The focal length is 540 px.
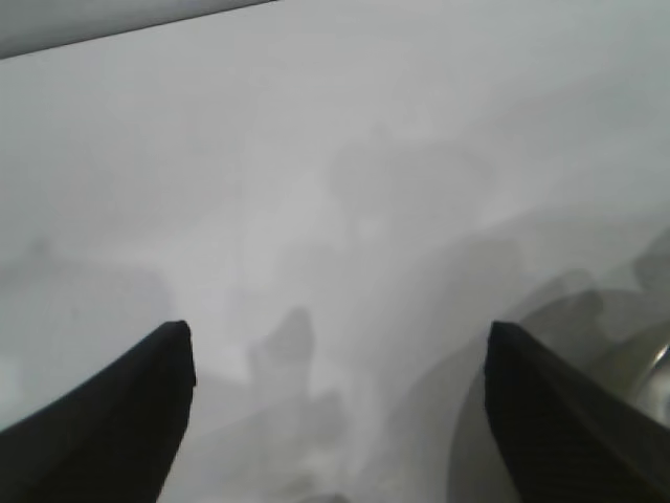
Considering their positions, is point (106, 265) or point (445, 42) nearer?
point (106, 265)

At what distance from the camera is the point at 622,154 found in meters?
0.350

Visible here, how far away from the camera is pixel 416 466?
266 millimetres

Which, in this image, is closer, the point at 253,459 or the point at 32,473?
the point at 32,473

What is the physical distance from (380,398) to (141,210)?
14.7 centimetres

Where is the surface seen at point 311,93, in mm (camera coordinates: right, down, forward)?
(-17, -78, 295)

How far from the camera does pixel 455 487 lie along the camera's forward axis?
26.9 cm

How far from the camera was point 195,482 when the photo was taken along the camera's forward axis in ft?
0.775

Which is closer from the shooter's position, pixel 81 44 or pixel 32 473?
pixel 32 473

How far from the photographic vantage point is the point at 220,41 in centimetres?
28.6

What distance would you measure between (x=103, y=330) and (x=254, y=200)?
92 millimetres

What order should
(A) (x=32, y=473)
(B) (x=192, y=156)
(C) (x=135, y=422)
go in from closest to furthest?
(A) (x=32, y=473) < (C) (x=135, y=422) < (B) (x=192, y=156)

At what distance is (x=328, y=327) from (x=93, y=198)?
12.6 centimetres

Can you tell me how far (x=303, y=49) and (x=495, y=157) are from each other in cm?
12.8

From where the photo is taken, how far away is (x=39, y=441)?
2.92 inches

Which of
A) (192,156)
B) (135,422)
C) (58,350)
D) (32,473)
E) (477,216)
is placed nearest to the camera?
(32,473)

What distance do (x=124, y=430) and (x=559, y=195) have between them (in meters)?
0.299

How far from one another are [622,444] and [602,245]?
282mm

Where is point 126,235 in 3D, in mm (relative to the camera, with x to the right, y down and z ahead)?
(-99, -1, 250)

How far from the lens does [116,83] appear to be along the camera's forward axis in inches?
10.41

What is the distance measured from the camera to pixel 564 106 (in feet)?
1.136

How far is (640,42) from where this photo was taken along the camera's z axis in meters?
0.379

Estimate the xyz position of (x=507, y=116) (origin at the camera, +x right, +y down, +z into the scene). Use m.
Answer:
(0.101, -0.074, 0.331)
